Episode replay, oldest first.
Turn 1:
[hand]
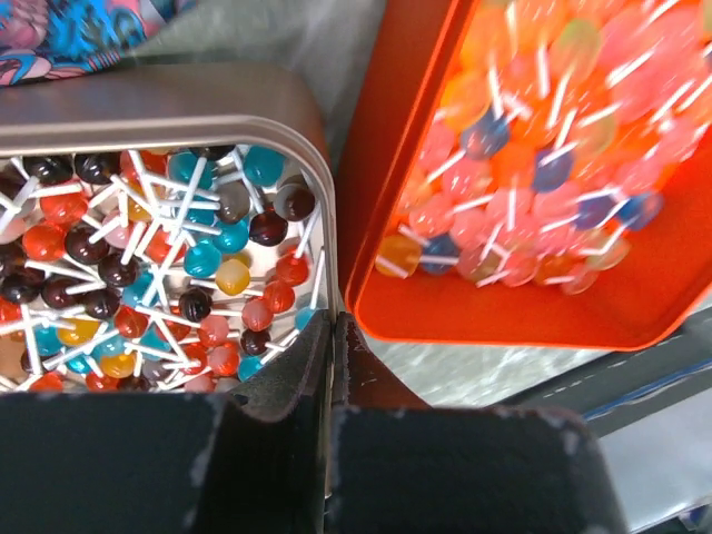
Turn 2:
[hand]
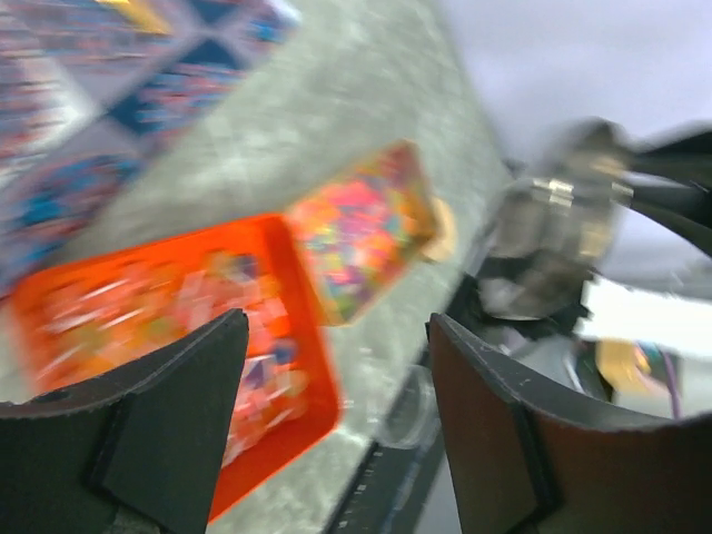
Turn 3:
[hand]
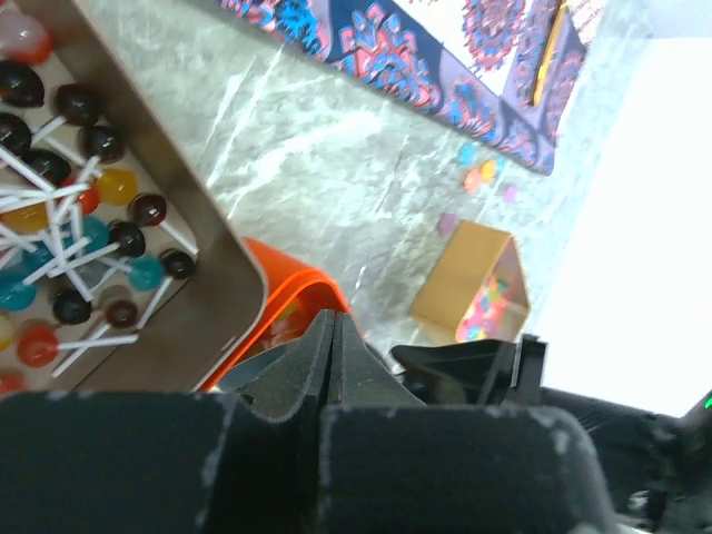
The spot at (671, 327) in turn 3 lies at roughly 73.6 cm from the camera.
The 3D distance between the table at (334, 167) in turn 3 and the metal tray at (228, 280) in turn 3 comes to 11.6 cm.
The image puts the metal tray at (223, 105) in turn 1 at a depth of 11.1 cm.
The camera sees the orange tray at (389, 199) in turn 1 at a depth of 13.5 cm.
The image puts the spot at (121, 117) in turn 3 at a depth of 15.3 cm.
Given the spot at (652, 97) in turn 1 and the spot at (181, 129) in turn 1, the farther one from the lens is the spot at (652, 97) in turn 1.
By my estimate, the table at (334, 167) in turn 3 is 27.1 cm from the camera.
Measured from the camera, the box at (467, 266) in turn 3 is 40.1 cm away.
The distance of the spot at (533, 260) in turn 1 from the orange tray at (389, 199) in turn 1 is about 13.7 cm.
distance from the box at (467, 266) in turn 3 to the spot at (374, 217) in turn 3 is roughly 12.6 cm
